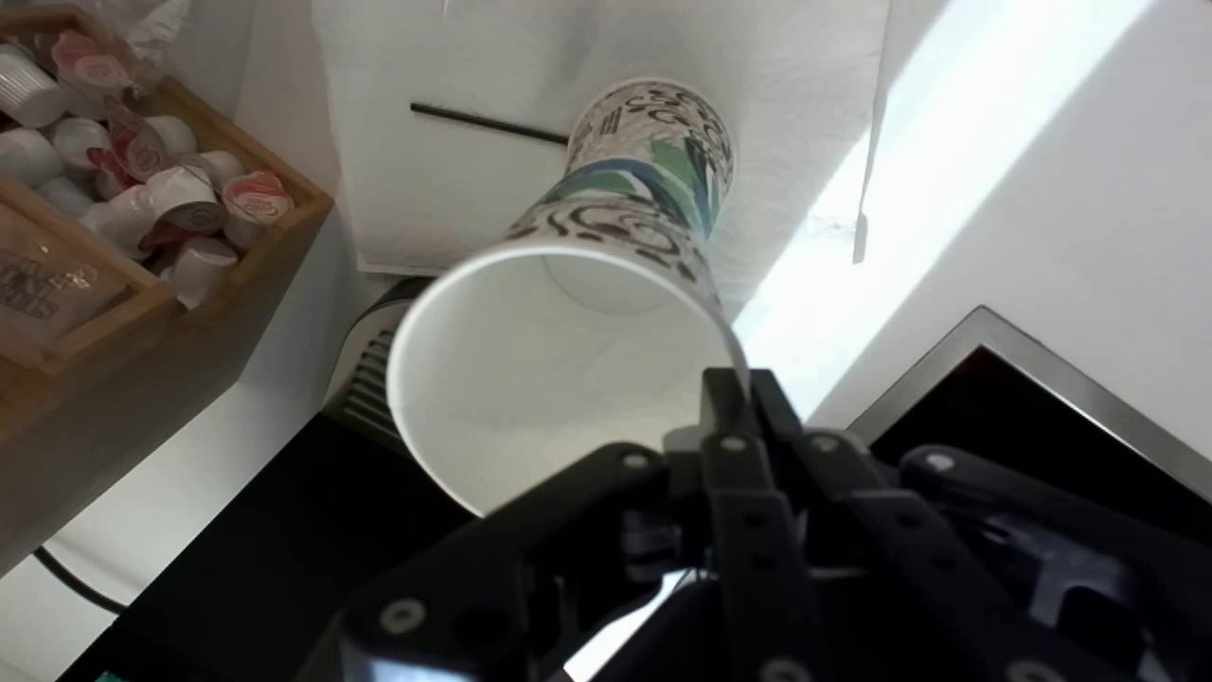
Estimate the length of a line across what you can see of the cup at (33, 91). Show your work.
Actual size ≈ 3.2 cm
Opposite edges: (33, 62), (33, 127)
Size in pixels = 127 − 62 = 65 px
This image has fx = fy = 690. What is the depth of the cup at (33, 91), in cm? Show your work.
Distance from the camera = focal length × actual size ÷ size in pixels = 690 × 3.2 ÷ 65 = 34.0 cm
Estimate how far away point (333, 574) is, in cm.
34.9
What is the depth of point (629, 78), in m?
0.341
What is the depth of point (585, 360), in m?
0.248
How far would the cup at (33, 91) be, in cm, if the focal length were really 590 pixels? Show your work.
Distance from the camera = focal length × actual size ÷ size in pixels = 590 × 3.2 ÷ 65 = 29.0 cm
